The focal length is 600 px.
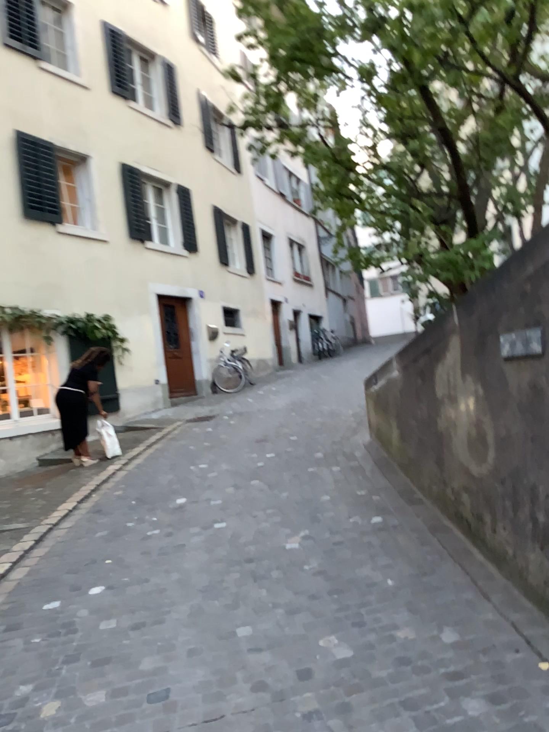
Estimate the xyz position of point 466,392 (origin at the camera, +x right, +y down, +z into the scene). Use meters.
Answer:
(1.15, 0.20, 3.61)

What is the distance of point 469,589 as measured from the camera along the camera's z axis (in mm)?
3076

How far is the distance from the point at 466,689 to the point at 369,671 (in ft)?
1.29

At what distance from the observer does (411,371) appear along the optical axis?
188 inches

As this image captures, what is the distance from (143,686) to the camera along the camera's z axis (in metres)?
2.65

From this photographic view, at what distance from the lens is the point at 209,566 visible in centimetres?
390

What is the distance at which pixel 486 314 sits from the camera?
3162mm

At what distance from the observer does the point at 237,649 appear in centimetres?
285

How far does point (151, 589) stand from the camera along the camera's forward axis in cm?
369

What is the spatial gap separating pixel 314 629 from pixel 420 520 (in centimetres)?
141

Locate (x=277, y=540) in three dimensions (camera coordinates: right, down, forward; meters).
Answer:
(0.03, 1.25, 4.16)

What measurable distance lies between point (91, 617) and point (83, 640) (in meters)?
0.25

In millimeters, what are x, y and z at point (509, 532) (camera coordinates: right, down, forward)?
(1197, 882, 3068)

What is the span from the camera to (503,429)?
3080mm

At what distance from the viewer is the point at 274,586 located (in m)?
3.47
